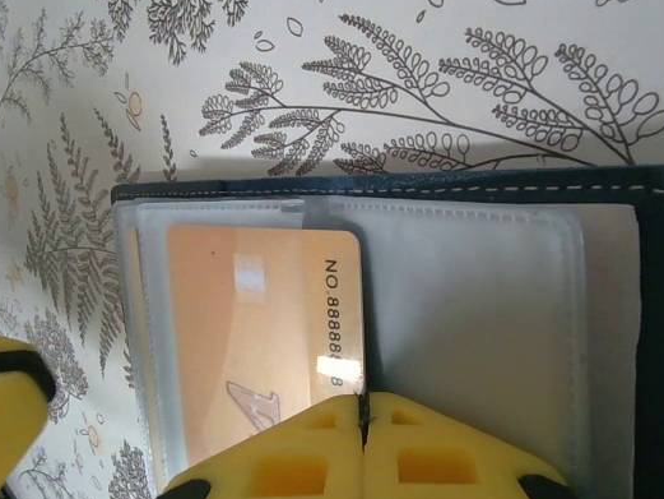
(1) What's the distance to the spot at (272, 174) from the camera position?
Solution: approx. 118 mm
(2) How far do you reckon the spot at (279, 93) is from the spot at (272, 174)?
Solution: approx. 19 mm
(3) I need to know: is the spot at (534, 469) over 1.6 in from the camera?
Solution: yes
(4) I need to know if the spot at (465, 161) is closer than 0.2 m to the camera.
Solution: yes
